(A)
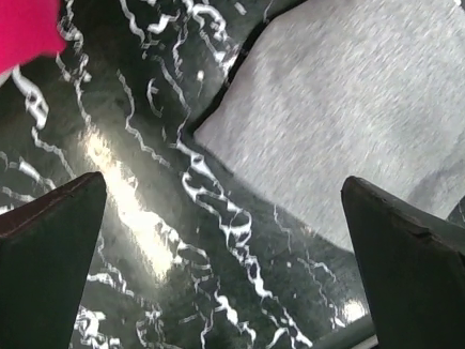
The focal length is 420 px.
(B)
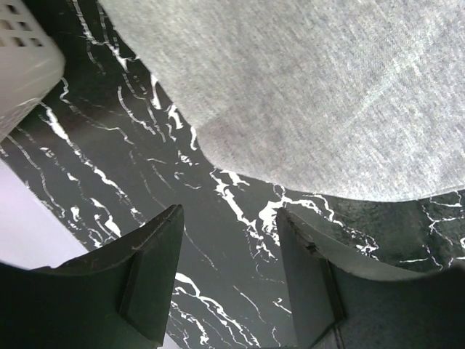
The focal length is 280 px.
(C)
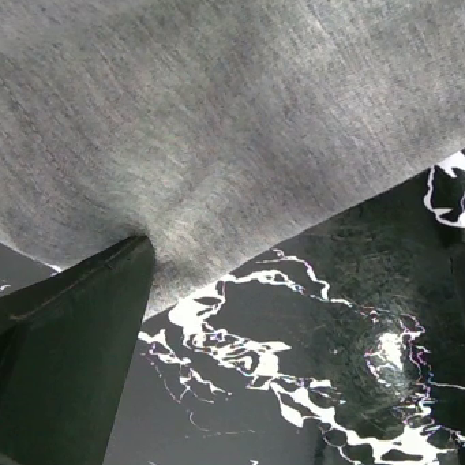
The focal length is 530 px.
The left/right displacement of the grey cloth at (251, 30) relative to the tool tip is 0.010m left.
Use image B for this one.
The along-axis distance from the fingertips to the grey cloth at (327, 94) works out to 0.051m.
